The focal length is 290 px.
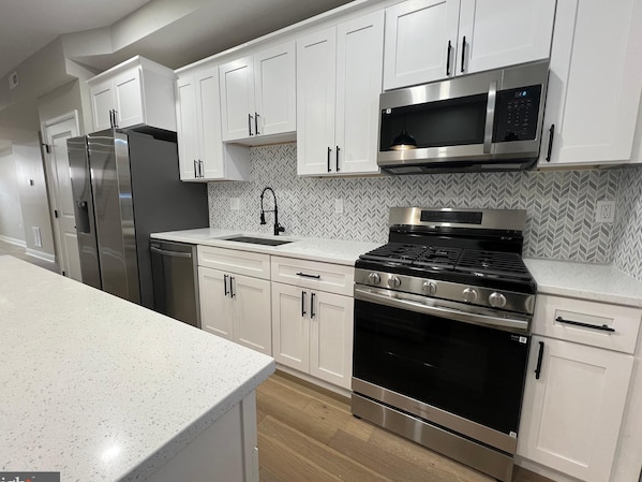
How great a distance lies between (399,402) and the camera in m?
1.54

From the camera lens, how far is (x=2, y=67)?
3.49 m

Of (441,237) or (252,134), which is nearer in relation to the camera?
(441,237)

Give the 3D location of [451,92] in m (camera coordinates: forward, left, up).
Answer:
(1.49, -0.68, 0.77)

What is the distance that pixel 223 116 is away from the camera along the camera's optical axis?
2413 millimetres

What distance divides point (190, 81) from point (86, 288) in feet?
7.14

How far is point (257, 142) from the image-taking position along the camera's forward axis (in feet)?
8.17

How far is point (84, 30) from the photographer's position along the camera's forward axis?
280 centimetres

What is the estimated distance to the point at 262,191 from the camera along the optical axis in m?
2.72

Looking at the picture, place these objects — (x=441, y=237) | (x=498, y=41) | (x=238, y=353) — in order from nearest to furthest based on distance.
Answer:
(x=238, y=353)
(x=498, y=41)
(x=441, y=237)

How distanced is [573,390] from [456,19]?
1.82 meters

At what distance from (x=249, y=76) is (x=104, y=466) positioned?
244cm

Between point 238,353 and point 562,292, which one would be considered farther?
point 562,292

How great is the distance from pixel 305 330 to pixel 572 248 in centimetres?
163

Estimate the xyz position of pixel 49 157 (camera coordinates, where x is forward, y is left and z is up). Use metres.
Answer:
(3.64, 3.48, 1.07)

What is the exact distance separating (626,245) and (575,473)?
1.08m

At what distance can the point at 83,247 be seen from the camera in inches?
116

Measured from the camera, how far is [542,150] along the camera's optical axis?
1395 millimetres

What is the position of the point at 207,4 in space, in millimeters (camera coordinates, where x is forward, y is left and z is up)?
(2036, 813, 1680)

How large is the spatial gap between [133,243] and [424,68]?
2.61m

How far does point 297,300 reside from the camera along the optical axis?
187cm

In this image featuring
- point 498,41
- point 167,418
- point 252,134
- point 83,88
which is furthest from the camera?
point 83,88
